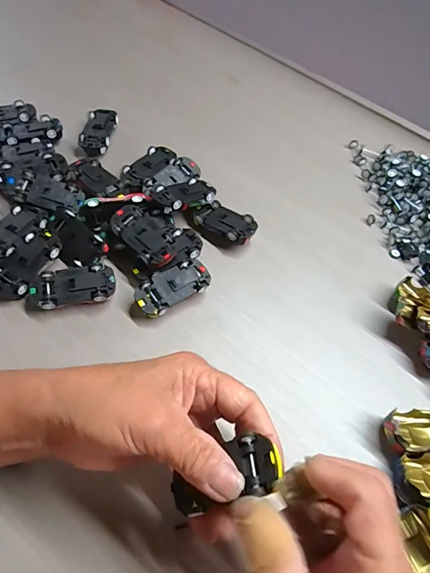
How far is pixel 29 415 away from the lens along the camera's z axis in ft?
0.641

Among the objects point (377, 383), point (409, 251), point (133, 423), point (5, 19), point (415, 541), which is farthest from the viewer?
point (5, 19)

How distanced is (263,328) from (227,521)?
0.155 metres

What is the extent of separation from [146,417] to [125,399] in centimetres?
1.4

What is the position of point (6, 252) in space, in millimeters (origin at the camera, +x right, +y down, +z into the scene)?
(-170, -27, 312)

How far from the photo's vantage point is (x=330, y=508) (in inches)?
7.74

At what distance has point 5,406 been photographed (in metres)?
0.196

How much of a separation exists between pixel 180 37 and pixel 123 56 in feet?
0.301

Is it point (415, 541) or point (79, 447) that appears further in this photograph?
point (415, 541)

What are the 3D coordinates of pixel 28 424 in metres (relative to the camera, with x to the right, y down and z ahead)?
(-0.097, 0.072, 0.199)

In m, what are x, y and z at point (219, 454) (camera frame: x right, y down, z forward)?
(0.002, 0.086, 0.196)

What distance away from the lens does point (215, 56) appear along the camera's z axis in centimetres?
55.6

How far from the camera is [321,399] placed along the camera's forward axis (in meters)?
0.297

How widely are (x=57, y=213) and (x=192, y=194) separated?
121 mm

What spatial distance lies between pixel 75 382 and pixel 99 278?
127 millimetres

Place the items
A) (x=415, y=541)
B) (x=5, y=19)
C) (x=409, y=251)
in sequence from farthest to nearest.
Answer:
(x=5, y=19) → (x=409, y=251) → (x=415, y=541)

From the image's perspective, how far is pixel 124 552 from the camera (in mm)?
240

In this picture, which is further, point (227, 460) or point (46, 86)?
point (46, 86)

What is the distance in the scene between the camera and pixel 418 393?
12.29 inches

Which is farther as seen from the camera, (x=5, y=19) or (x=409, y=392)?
(x=5, y=19)

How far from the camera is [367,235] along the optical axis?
40.2cm

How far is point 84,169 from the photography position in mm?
372

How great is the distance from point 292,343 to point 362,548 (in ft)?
0.571
